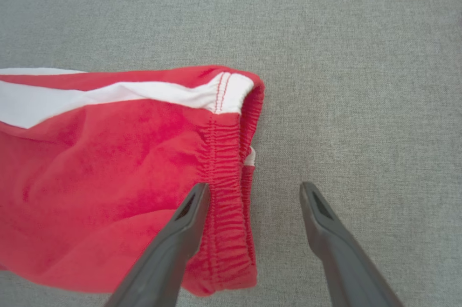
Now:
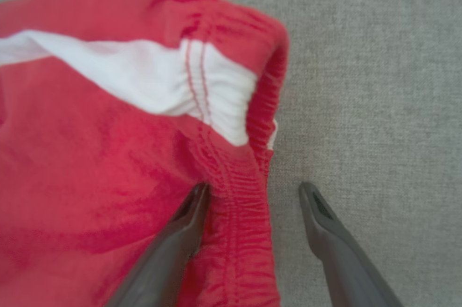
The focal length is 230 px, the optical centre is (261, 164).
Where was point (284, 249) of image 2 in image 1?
[263, 239]
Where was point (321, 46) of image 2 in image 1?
[286, 104]
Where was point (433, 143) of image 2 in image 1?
[360, 162]
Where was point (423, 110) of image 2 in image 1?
[351, 142]
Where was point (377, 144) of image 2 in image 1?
[323, 163]
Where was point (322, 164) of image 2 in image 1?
[288, 177]
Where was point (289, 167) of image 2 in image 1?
[266, 179]
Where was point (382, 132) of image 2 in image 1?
[326, 156]
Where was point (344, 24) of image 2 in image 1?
[300, 92]
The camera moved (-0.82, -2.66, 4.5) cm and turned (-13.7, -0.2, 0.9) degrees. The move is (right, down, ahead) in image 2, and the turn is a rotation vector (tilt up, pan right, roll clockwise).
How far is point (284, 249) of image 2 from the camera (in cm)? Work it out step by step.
In image 1: (263, 239)
Lens distortion: small
With the camera's turn undone = (263, 239) rotated by (13.7, 0.2, -0.9) degrees = (264, 181)
Disparity in y = 181 - 249 = -68 px
Pixels from centre = 181 - 164 = 17 px
Depth = (focal length * move down - pixels from centre * move ahead) / disparity = (230 * (-2.66) - 17 * 4.5) / (-68) = (-611.8 - 76.5) / (-68) = -688.3 / (-68) = 10.1 cm
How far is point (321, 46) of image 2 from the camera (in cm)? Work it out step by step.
In image 1: (286, 104)
Lens distortion: small
With the camera's turn undone = (286, 104) rotated by (13.7, 0.2, -0.9) degrees = (288, 40)
Disparity in x = 288 - 321 = -33 px
Pixels from centre = 288 - 261 = 27 px
Depth = (focal length * move right - pixels from centre * move ahead) / disparity = (230 * (-0.82) - 27 * 4.5) / (-33) = (-188.6 - 121.5) / (-33) = -310.1 / (-33) = 9.4 cm
